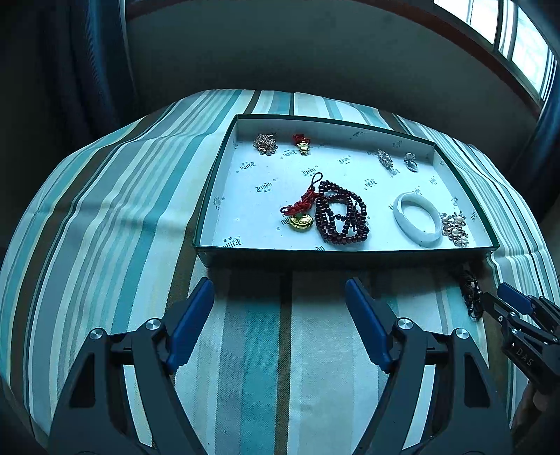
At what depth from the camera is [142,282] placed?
15.7 centimetres

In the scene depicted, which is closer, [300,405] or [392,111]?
[300,405]

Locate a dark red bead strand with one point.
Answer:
(341,213)

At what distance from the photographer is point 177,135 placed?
30.5 centimetres

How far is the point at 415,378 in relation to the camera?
4.5cm

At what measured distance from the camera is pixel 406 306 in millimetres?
157

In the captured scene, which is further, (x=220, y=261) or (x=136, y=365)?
(x=220, y=261)

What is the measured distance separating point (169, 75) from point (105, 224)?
0.725 meters

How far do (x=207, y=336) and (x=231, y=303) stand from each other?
33 mm

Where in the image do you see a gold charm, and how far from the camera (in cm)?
(300, 221), 19.7 cm

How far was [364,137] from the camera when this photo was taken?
11.39 inches

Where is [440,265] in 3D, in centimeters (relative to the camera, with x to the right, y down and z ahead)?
(16.7, 4.0, 17.6)

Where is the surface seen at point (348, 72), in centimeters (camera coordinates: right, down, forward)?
(23.3, -52.7, 57.0)

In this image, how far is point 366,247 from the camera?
190 millimetres

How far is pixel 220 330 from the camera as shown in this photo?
0.467ft

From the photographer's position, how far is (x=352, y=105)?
0.453 m

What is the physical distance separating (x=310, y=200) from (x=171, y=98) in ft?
2.652

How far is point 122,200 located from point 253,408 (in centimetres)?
25.5

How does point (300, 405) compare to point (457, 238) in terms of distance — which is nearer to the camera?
point (300, 405)
